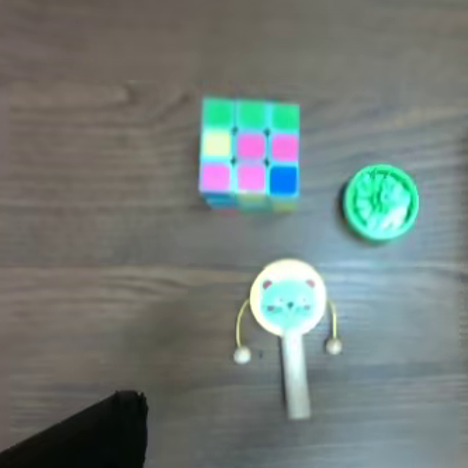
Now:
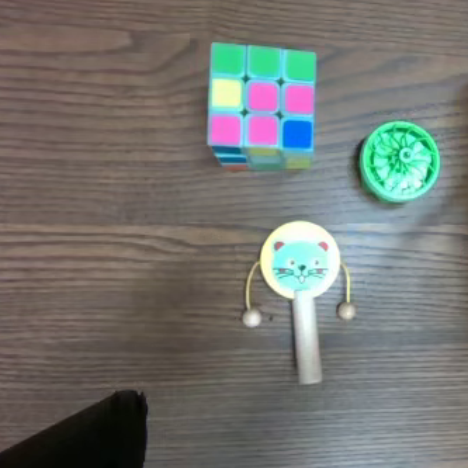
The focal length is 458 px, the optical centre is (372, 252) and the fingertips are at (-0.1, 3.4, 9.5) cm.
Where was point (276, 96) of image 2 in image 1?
[263, 146]
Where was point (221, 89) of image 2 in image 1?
[211, 140]
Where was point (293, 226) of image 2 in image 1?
[280, 266]
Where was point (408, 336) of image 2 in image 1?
[393, 369]
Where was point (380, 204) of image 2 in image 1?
[363, 243]
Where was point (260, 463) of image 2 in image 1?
out of view
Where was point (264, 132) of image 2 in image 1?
[252, 178]
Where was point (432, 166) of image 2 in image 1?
[411, 206]
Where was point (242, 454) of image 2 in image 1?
out of view
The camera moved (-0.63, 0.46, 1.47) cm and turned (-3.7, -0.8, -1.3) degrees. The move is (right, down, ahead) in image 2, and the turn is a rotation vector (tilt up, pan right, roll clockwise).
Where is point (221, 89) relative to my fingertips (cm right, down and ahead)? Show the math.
Same point in image 1: (211, 140)
Lens distortion: small, but there's too little parallax to triangulate reliably
Depth by eye ≈ 24.3 cm
Right of the camera = (x − centre x) × depth ÷ focal length = (221 − 372) × 24.3 ÷ 458 = -8.0 cm
Down from the camera = (y − centre y) × depth ÷ focal length = (89 − 252) × 24.3 ÷ 458 = -8.6 cm
Offset = (right, down, depth) − fingertips = (-8.0, -8.6, 24.3) − (-0.1, 3.4, 9.5) = (-7.9, -12.0, 14.8) cm
Is that point where the fingertips would close? no
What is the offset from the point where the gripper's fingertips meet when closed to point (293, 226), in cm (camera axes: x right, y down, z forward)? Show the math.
Same point in image 1: (280, 266)
Lens distortion: small
Corrected for the turn = (280, 266) rotated by (3.7, 0.8, 1.3) degrees = (287, 234)
Parallax in y = 234 − 226 = 8 px, too small to triangulate
Depth by eye ≈ 29.5 cm
Right of the camera = (x − centre x) × depth ÷ focal length = (293 − 372) × 29.5 ÷ 458 = -5.1 cm
Down from the camera = (y − centre y) × depth ÷ focal length = (226 − 252) × 29.5 ÷ 458 = -1.7 cm
Offset = (right, down, depth) − fingertips = (-5.1, -1.7, 29.5) − (-0.1, 3.4, 9.5) = (-5.0, -5.1, 20.0) cm
Is that point where the fingertips would close? no
